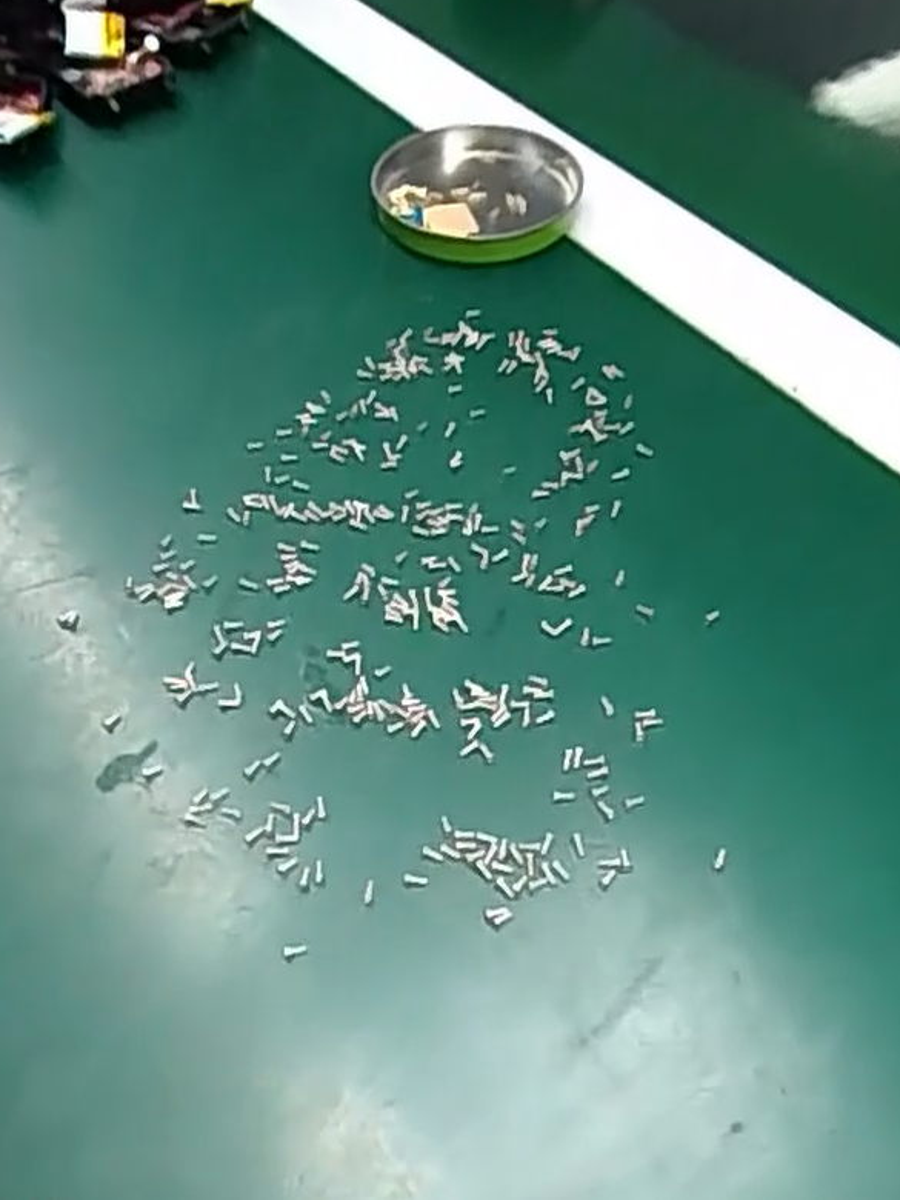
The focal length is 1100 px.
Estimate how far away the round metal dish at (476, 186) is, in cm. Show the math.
Endpoints: (370, 194), (582, 194)
Actual span ≈ 6.8 cm
Span in pixels = 582 - 370 = 212 px
Distance = focal length · actual span / span in pixels = 1100 · 6.8 / 212 = 35.3 cm
